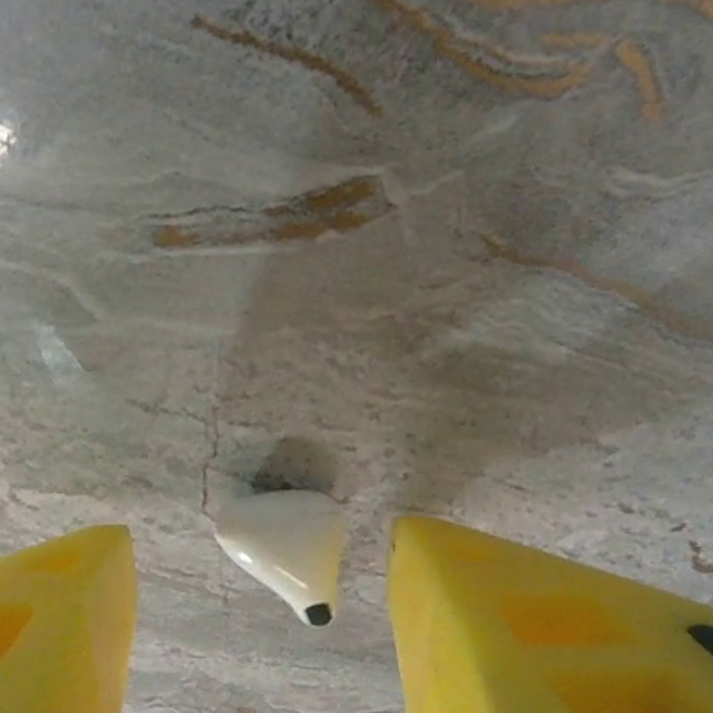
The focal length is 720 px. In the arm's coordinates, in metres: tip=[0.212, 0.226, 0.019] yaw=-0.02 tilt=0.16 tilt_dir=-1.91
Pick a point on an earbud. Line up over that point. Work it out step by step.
Earbud: at (282, 538)
Spot straight below the gripper: (263, 554)
Offset right in the picture ≈ 0.003 m
Offset up in the picture ≈ 0.006 m
Picture right, in the arm's axes = (cos(yaw), sin(yaw)) = (cos(-0.02), sin(-0.02)) = (1.000, -0.020)
Picture up, in the arm's axes = (-sin(yaw), cos(yaw)) = (0.020, 1.000)
Move = offset right · picture right + offset up · picture up = 0.003 · (1.000, -0.020) + 0.006 · (0.020, 1.000) = (0.003, 0.006) m
Target = tip + move = (0.212, 0.226) + (0.003, 0.006) = (0.215, 0.232) m
Distance to move = √(0.003² + 0.006²) = 0.007 m
Lined up before moving (within 0.02 m)? 0.007 < 0.02, so yes
